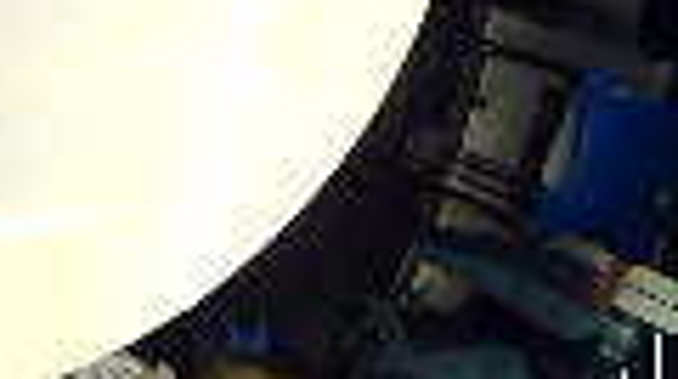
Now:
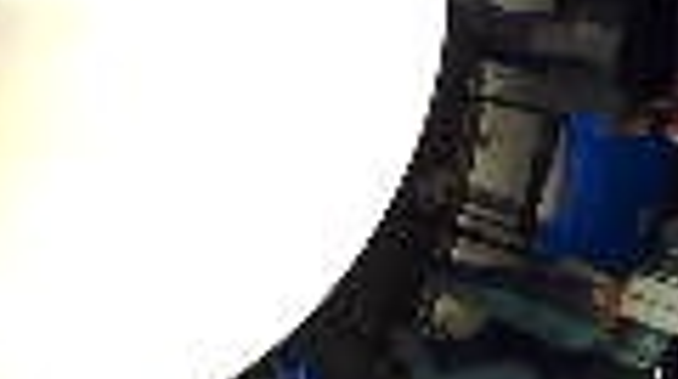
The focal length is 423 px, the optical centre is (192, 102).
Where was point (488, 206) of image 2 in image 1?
[480, 171]
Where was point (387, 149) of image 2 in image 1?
[373, 29]
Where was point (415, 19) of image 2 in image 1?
out of view
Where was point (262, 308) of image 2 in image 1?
[157, 250]
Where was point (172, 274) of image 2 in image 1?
out of view
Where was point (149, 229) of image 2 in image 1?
out of view
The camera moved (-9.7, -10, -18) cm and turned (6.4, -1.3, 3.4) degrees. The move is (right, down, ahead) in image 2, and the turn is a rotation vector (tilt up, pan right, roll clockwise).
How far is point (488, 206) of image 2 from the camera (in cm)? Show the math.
In image 1: (480, 171)
Lens distortion: too large to triangulate
Depth by eye ~ 193.0 cm
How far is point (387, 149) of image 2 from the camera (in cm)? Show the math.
In image 1: (373, 29)
Lens distortion: too large to triangulate
Depth by eye ~ 54.9 cm
